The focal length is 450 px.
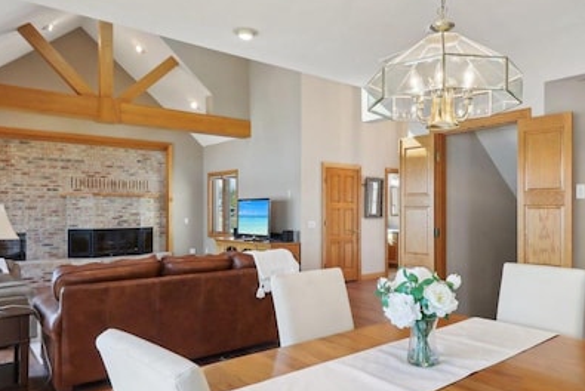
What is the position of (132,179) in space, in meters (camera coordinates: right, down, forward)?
(-3.21, -0.29, 9.53)

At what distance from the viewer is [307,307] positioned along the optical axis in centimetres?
211

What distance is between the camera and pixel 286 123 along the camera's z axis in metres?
7.71

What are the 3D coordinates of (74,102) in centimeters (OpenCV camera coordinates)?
(-307, -130, 683)

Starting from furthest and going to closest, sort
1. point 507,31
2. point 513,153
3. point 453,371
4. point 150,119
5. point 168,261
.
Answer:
1. point 150,119
2. point 513,153
3. point 168,261
4. point 507,31
5. point 453,371

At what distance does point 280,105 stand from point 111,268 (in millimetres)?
5165

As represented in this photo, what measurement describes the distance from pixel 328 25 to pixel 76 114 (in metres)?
5.15

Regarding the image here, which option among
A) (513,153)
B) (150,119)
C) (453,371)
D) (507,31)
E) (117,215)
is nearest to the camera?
(453,371)

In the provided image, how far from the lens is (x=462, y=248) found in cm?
468

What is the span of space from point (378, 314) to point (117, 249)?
594 cm

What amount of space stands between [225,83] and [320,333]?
703 centimetres

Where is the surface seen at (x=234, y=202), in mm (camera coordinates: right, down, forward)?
(-1116, 148, 9096)

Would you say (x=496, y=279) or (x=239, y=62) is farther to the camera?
(x=239, y=62)

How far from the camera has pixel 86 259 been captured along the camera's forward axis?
346 inches

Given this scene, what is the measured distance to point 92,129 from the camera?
29.4ft

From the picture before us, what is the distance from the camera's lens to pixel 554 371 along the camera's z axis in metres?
1.48

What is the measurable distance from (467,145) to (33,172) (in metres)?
7.56

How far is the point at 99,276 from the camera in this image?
10.4ft

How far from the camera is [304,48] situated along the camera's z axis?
10.9 ft

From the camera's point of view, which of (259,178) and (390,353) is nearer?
(390,353)

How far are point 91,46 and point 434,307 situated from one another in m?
9.53

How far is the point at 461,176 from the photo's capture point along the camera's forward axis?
4.68 m

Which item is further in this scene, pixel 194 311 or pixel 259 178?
pixel 259 178
